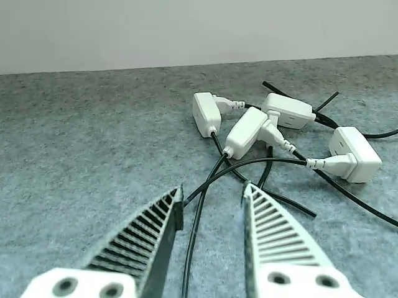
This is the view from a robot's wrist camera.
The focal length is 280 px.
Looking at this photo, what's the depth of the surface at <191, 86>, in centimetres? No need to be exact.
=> 43 centimetres
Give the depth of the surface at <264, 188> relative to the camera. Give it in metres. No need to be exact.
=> 0.26 metres
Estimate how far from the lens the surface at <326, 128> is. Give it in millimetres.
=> 328 millimetres
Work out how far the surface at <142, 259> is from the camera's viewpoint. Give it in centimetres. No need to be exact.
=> 9 centimetres
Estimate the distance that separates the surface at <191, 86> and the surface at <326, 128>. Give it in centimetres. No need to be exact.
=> 20 centimetres
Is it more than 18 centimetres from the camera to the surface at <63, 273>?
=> nope
